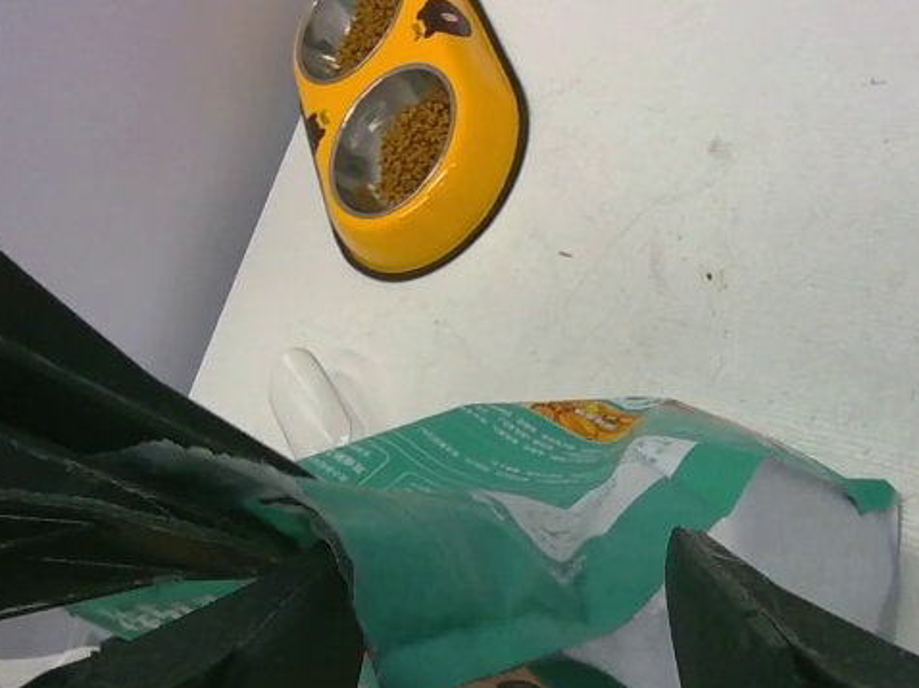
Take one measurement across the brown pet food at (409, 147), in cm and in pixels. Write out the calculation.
Actual span ≈ 10.5 cm
Edges: (377, 197), (445, 95)
Apparent span = sqrt((445 - 377)^2 + (197 - 95)^2) = 123 px
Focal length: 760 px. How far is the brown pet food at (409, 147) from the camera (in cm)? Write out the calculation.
Depth = focal length * actual span / apparent span = 760 * 10.5 / 123 = 64.9 cm
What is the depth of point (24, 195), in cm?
66.3
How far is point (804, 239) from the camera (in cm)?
47.0
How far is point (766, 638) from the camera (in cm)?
8.9
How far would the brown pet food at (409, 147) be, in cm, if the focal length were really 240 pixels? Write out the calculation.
Depth = focal length * actual span / apparent span = 240 * 10.5 / 123 = 20.5 cm
